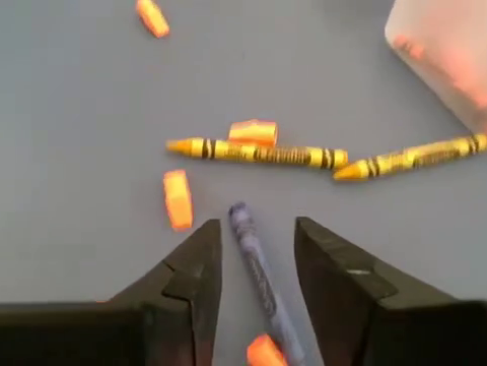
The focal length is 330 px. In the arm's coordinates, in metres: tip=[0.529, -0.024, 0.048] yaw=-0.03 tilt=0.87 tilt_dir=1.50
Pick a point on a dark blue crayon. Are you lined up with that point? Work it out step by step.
Dark blue crayon: pixel (251, 258)
Spot straight below the gripper: (244, 271)
Offset right in the image ≈ 0.003 m
Offset up in the image ≈ 0.006 m
Image right, in the arm's axes = (cos(yaw), sin(yaw)) = (cos(-0.03), sin(-0.03)) = (1.000, -0.030)
Image up, in the arm's axes = (-sin(yaw), cos(yaw)) = (0.030, 1.000)
Move = offset right · image right + offset up · image up = 0.003 · (1.000, -0.030) + 0.006 · (0.030, 1.000) = (0.003, 0.006) m
Goal = tip + move = (0.529, -0.024) + (0.003, 0.006) = (0.532, -0.018) m
Length of the move = √(0.003² + 0.006²) = 0.007 m
Lined up (within 0.02 m)? 0.007 < 0.02, so yes
